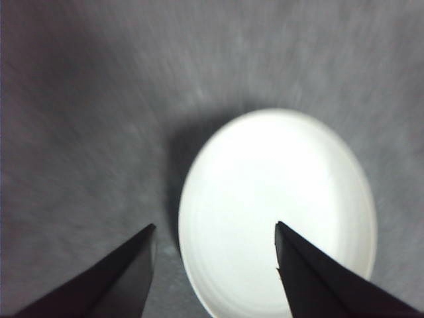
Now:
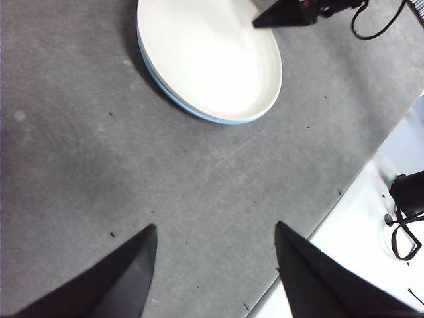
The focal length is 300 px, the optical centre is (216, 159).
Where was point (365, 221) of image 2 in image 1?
out of view
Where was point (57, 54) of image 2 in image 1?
[79, 260]
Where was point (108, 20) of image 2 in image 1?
[149, 191]
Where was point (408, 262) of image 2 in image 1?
out of view
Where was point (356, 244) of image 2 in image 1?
out of view
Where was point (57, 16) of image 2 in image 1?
[84, 199]
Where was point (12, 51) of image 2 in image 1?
[24, 266]
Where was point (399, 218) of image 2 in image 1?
out of view
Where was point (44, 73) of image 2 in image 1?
hidden
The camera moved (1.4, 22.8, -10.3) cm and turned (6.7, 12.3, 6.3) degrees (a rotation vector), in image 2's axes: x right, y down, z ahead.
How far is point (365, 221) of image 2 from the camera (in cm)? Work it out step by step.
Same point in image 1: out of view, so can't triangulate
Depth ≈ 45.2 cm
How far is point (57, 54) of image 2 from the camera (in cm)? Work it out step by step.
Same point in image 1: (79, 260)
Lens distortion: small
With the camera's turn undone = (79, 260) rotated by (-6.7, -12.3, -6.3) degrees = (-2, 340)
Shift in y = 340 - 54 = 286 px
Pixels from centre = 340 - 159 = 181 px
Depth = (focal length * move down - pixels from centre * move ahead) / shift = (300 * 22.8 - 181 * (-10.3)) / 286 = (6840 - (-1864.3)) / 286 = 8704.3 / 286 = 30.4 cm
